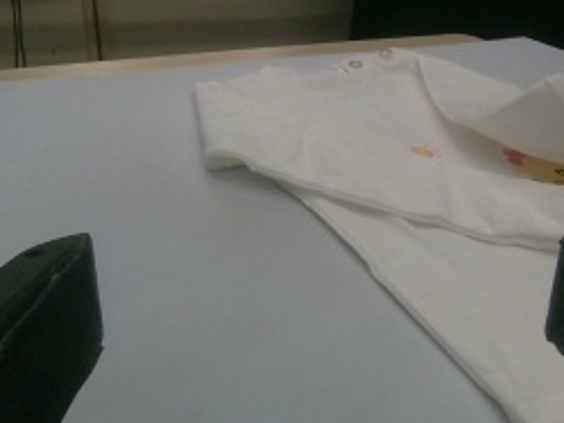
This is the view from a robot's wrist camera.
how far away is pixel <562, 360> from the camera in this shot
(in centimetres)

~19.9 centimetres.

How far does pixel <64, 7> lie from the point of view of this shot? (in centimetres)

~134.8 centimetres.

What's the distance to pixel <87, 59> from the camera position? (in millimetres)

~1455 millimetres.

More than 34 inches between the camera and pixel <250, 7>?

Yep.

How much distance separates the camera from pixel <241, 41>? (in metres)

~1.714 metres.

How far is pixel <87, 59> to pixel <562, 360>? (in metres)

~1.522 metres.

